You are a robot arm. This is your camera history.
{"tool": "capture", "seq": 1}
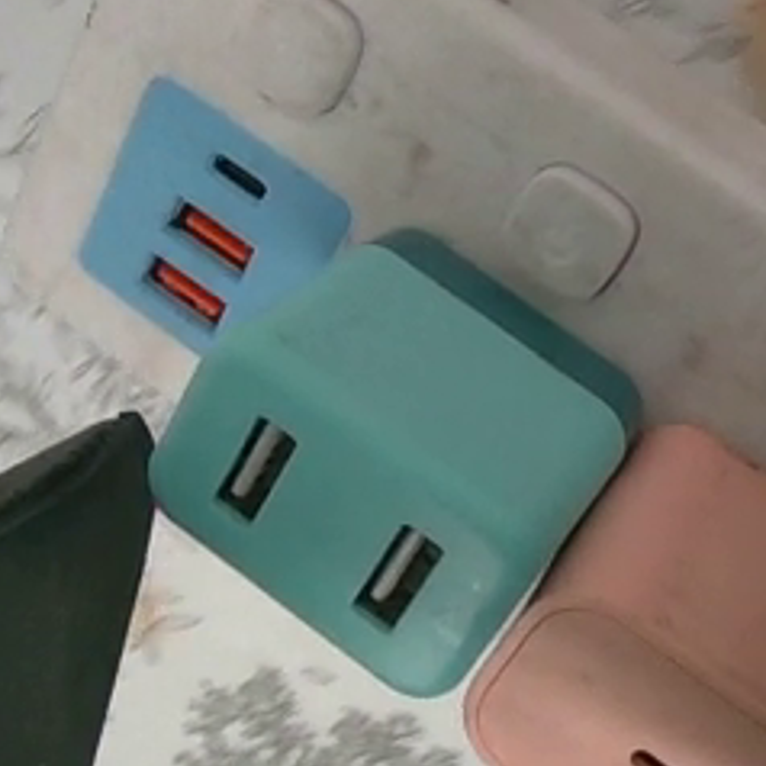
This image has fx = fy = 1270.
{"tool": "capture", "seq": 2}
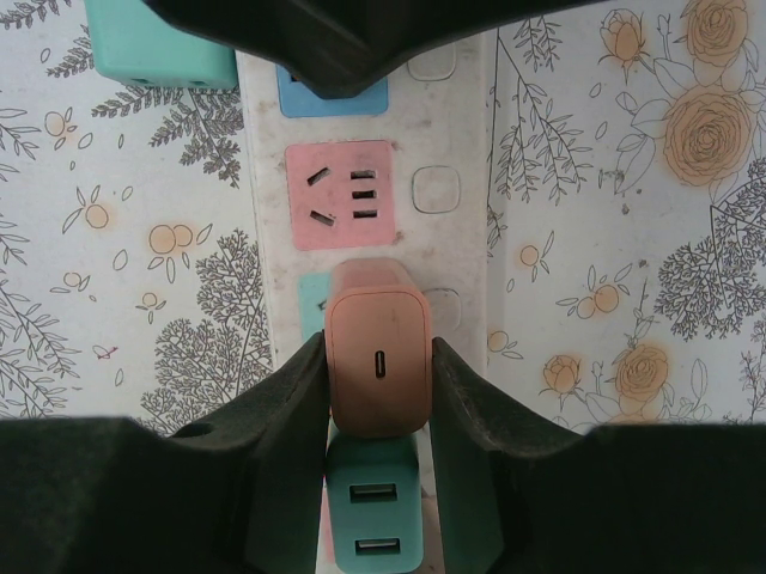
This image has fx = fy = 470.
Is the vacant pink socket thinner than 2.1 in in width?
yes
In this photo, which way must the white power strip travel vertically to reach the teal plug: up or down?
down
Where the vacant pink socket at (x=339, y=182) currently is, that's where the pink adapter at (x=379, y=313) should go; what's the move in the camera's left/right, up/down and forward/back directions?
0.5 in left, 1.6 in up, 1.2 in forward
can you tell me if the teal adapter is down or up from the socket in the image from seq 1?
down
